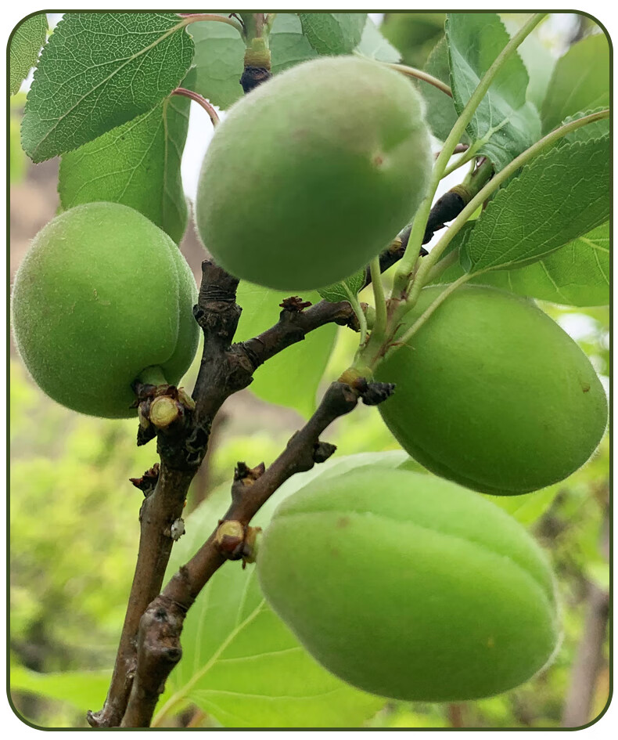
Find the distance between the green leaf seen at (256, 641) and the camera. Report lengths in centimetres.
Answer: The range from the camera to the green leaf seen at (256, 641) is 22.5 centimetres.
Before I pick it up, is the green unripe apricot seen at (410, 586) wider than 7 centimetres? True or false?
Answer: False.
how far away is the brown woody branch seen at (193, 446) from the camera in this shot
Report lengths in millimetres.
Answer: The brown woody branch seen at (193, 446) lies at roughly 174 millimetres from the camera.
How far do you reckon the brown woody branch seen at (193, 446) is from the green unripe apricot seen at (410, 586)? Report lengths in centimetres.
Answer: The 3D distance between the brown woody branch seen at (193, 446) and the green unripe apricot seen at (410, 586) comes to 3.9 centimetres.
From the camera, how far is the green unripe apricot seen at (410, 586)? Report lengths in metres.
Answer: Relative to the camera, the green unripe apricot seen at (410, 586) sits at a depth of 0.153 metres.
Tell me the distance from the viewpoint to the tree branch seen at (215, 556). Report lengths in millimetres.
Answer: The tree branch seen at (215, 556) is at a depth of 170 millimetres.
